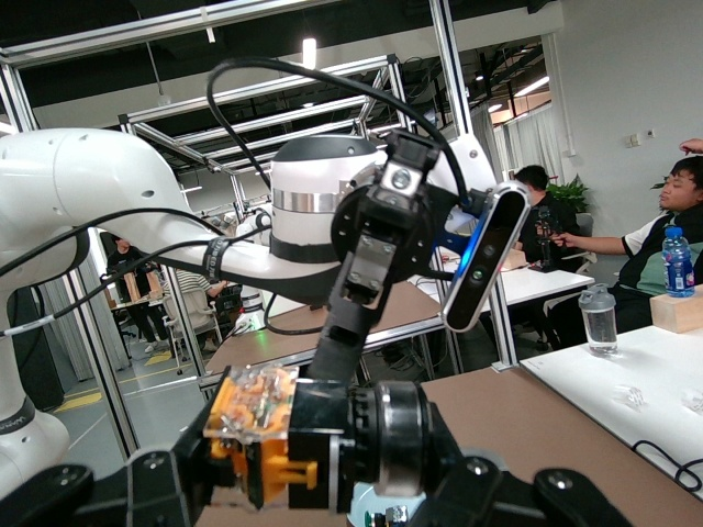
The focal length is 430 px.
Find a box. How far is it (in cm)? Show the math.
Position in the image: (677, 315)
Edges: (676, 297), (681, 332)
Span in pixels = √((681 - 676)² + (332 - 297)²) = 35 px
True span ≈ 10.5 cm
Depth = focal length · true span / span in pixels = 430 · 10.5 / 35 = 129.0 cm
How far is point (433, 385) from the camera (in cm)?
129.2
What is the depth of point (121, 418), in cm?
125.0
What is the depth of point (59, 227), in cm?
41.4
